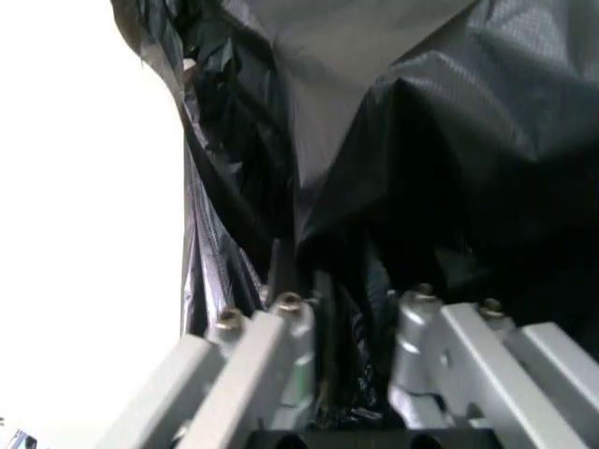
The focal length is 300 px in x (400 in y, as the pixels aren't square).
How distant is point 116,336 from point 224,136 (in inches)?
10.80

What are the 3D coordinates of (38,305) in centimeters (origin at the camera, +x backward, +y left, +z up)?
(-32.4, 27.8, -6.3)

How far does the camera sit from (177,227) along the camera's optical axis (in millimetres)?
261

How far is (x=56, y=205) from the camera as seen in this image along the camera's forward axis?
26.3cm

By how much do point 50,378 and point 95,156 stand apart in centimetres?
28.2

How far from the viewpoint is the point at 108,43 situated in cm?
20.0

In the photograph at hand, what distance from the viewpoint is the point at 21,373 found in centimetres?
38.2

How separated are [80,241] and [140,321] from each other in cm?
8.4

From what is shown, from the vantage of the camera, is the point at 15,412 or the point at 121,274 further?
the point at 15,412

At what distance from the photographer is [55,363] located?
14.43 inches

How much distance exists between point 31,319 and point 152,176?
0.231m

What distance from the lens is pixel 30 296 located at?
31.8 centimetres

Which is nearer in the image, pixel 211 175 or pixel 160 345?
pixel 211 175

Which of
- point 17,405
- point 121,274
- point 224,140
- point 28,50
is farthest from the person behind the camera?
point 17,405

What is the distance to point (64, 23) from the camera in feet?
0.648

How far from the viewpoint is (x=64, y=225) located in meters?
0.272

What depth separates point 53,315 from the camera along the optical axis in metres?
0.328

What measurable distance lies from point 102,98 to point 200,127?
11.7cm

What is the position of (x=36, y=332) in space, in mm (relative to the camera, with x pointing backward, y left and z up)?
(-344, 299, -90)

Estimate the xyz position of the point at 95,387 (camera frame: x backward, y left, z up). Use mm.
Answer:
(-381, 254, -153)

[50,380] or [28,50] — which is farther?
[50,380]

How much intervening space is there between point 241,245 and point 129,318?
0.231 m

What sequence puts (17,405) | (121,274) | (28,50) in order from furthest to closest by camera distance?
(17,405)
(121,274)
(28,50)
